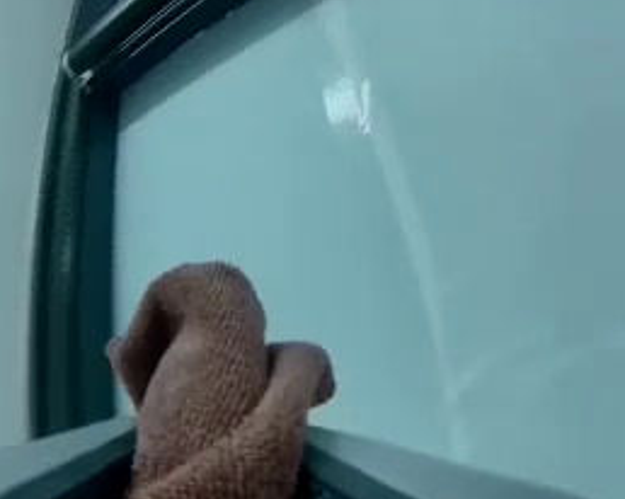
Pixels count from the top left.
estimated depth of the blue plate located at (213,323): Not found.
pixel of the brown cloth: (207,391)
